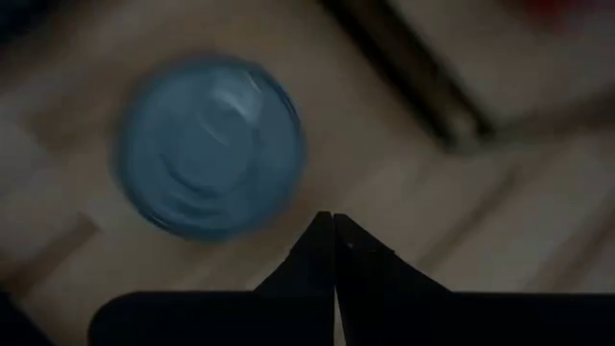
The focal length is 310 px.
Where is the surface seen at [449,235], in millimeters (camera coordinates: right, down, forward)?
(81, 35, 179)

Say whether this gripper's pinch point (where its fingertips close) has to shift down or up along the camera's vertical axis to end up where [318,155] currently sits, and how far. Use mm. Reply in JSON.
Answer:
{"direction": "up", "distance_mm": 30}

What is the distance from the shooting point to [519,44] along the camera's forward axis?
18.8cm

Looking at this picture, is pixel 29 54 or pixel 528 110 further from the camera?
pixel 528 110

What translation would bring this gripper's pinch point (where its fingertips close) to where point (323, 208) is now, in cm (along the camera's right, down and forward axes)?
(-0.3, -0.1, 6.2)

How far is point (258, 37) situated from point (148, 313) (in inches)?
6.40

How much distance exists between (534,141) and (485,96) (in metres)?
0.041

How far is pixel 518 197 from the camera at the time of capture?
0.606 feet

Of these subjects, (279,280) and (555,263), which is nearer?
(279,280)

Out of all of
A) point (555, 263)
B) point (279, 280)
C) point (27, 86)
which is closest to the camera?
point (279, 280)

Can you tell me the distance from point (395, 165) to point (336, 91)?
53mm

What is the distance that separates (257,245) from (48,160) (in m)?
0.114

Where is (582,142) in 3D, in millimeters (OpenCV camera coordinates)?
(169, -20, 191)

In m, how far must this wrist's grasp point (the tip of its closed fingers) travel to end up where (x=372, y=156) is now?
0.076

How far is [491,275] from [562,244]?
50 millimetres

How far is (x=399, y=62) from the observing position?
6.84 inches

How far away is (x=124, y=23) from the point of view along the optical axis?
162mm

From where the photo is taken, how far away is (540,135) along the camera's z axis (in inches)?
7.39

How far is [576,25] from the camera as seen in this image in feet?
0.632

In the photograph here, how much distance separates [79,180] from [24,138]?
33mm

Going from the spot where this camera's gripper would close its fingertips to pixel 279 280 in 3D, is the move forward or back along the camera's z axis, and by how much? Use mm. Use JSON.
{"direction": "back", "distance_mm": 48}

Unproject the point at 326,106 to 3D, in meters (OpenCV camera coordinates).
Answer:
(0.009, -0.038, 0.172)

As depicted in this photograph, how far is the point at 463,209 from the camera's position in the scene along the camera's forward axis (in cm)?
18.1

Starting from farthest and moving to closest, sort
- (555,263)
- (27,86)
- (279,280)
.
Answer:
(555,263), (27,86), (279,280)

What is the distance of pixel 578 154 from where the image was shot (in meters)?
0.190

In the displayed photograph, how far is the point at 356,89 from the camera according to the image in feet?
0.573

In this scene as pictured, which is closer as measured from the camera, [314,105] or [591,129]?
[314,105]
